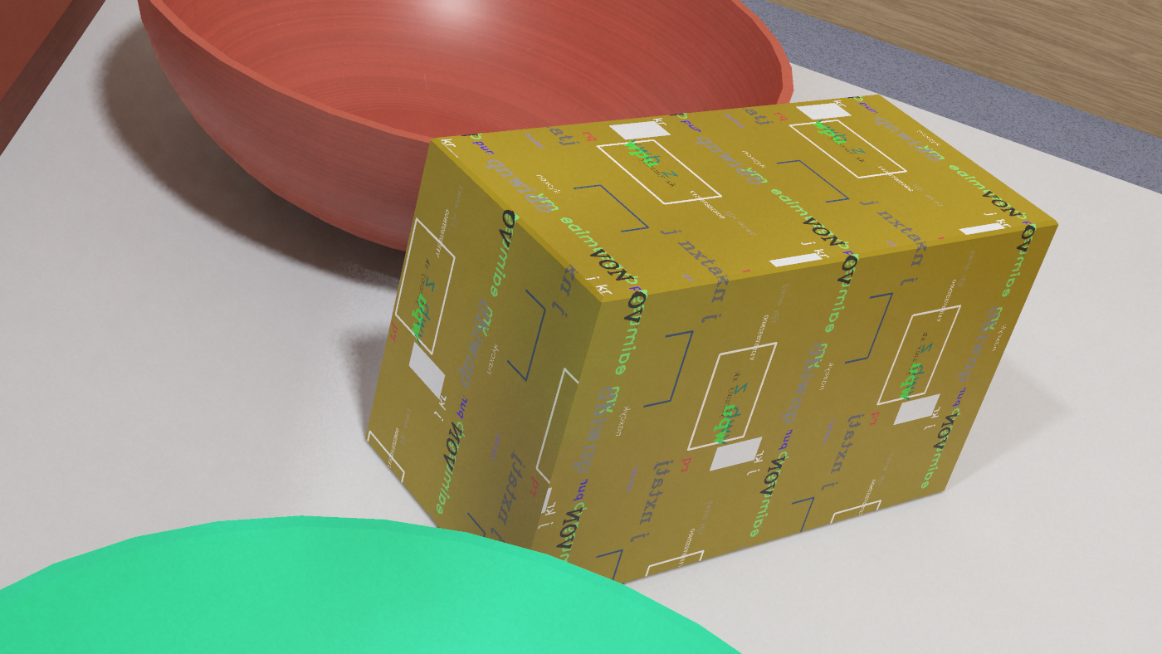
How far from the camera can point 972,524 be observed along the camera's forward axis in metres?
0.437

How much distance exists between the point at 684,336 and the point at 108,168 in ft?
0.647

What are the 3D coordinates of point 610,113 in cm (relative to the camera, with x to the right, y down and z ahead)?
(0.9, -6.3, 54.5)

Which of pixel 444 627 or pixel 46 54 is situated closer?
pixel 444 627

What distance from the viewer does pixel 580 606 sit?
33.0cm

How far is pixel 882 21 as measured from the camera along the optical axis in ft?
9.338

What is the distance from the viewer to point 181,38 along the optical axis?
43.0 centimetres

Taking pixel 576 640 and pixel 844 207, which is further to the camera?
pixel 844 207

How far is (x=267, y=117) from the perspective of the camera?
0.422 metres

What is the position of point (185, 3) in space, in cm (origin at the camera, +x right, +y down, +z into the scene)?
(-10.7, -8.8, 50.0)

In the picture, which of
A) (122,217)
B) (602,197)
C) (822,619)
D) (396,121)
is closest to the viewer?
(602,197)

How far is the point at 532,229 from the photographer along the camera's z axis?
13.61 inches

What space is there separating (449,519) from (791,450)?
75 mm

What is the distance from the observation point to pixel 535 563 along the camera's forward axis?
33.1 centimetres

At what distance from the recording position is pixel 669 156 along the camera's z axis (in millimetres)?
386

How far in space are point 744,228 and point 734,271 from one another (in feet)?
0.061

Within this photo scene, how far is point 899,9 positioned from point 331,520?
261.1 cm
